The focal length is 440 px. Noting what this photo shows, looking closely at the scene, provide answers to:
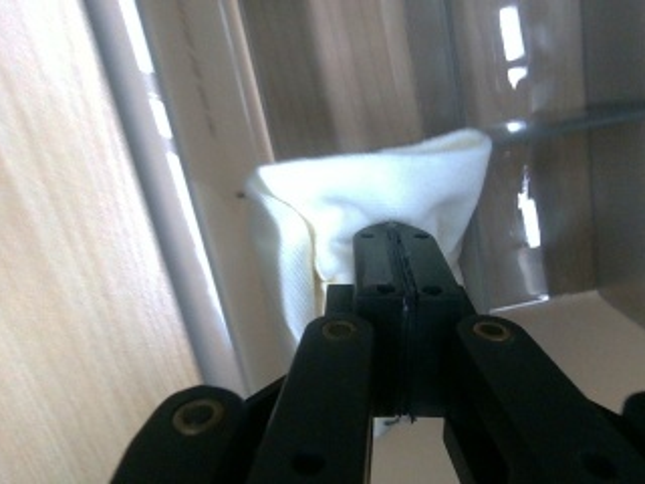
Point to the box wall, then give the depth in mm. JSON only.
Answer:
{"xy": [633, 202], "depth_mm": 140}

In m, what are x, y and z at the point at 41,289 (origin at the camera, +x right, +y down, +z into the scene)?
(-0.108, 0.018, 0.173)

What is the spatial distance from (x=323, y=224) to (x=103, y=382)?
131 millimetres

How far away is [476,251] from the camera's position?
16.5 cm

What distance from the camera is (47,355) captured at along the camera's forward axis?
0.181 meters

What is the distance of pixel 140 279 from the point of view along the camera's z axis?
0.171m

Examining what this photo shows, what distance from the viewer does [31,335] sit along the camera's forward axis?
17.8 cm

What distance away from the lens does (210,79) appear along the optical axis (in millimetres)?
107

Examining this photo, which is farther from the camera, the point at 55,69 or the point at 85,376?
the point at 85,376

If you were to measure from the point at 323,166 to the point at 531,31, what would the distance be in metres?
0.097

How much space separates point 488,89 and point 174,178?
0.117 meters

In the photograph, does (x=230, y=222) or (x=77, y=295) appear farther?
(x=77, y=295)

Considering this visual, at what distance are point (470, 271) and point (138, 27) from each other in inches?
5.36

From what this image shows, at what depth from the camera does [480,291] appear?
0.169 meters

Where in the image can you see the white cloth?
(373, 190)

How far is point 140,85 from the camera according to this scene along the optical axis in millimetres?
77

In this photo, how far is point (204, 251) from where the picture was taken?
0.280 feet

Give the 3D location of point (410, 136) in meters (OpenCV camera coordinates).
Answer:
(0.032, -0.038, 0.155)

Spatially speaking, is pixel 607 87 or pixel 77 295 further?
pixel 77 295
